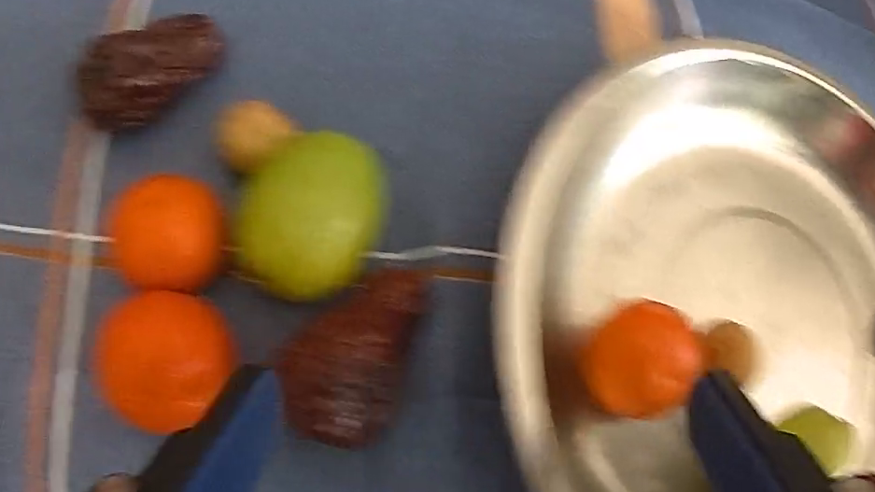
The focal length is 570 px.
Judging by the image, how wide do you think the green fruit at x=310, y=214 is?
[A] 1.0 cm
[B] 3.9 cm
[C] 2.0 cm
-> [B]
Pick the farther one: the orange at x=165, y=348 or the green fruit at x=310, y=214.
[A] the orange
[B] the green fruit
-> [B]
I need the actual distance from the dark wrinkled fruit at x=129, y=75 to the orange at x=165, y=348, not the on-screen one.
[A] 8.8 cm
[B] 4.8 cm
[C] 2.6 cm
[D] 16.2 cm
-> [A]
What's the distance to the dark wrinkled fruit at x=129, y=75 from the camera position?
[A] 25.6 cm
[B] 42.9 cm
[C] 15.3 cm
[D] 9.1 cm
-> [C]
